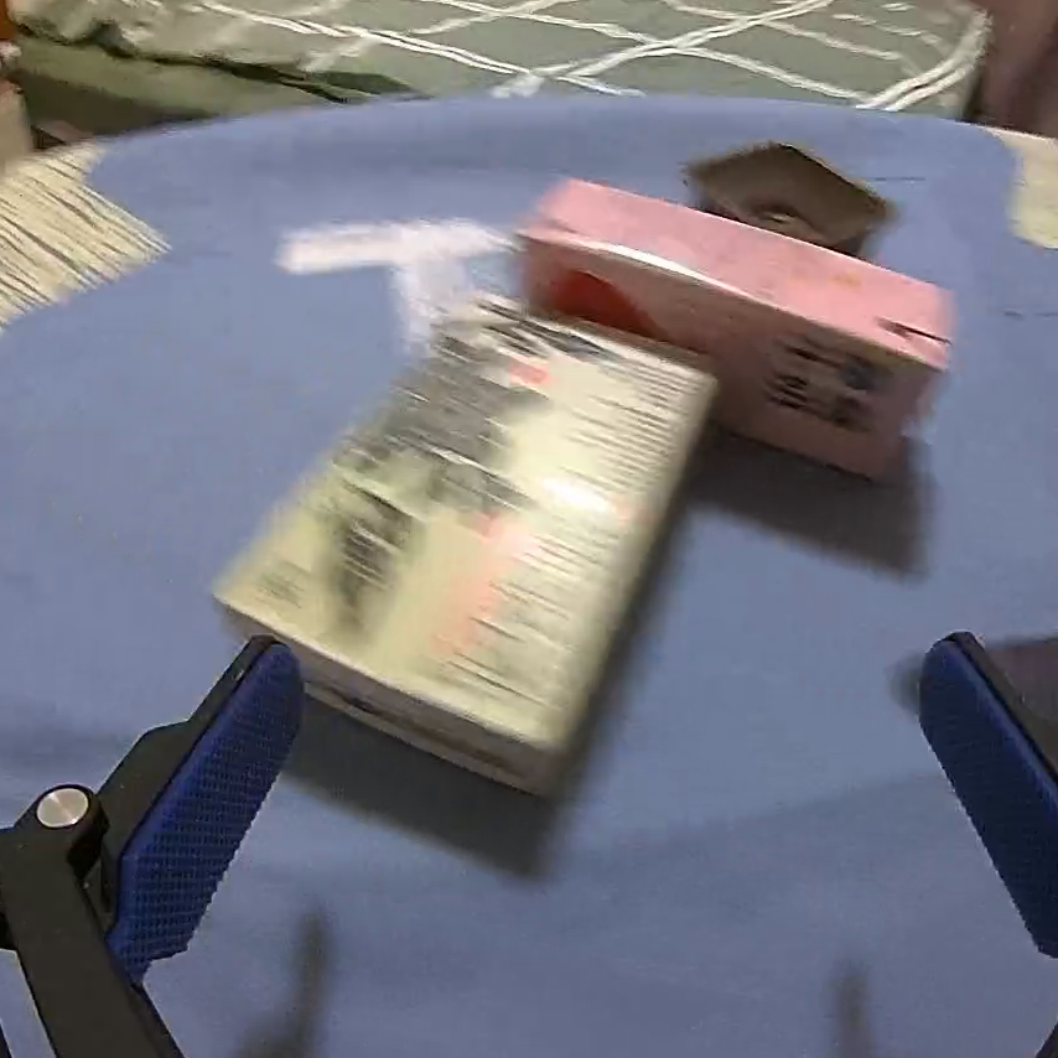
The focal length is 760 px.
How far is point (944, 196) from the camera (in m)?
0.331
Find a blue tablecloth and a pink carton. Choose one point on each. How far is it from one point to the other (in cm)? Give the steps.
Blue tablecloth: pixel (483, 922), depth ≈ 12.6 cm
Pink carton: pixel (758, 315), depth ≈ 18.9 cm
Gap across the image ≈ 14.0 cm
Depth gap = 18.9 − 12.6 = 6.3 cm
Total distance = √(gap across the image² + depth gap²) = √(14.0² + 6.3²) = 15.4 cm
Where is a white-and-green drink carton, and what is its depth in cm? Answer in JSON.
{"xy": [473, 525], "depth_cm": 14.9}
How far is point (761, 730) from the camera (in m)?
0.159
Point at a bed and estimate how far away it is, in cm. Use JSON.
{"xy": [511, 6], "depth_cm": 123.4}
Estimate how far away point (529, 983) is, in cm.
11.8
